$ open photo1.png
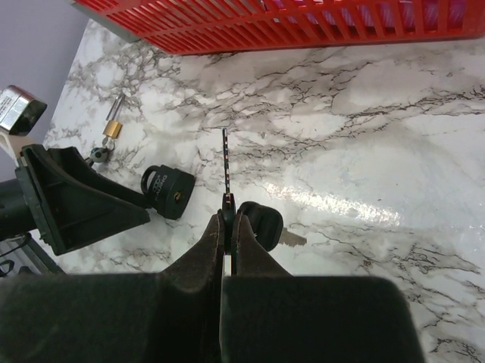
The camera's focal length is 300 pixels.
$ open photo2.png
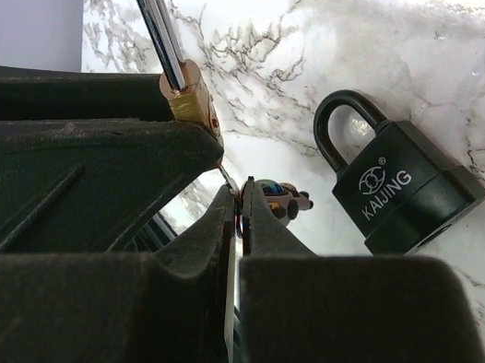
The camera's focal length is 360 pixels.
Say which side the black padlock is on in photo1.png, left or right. Left
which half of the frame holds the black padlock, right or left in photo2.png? Right
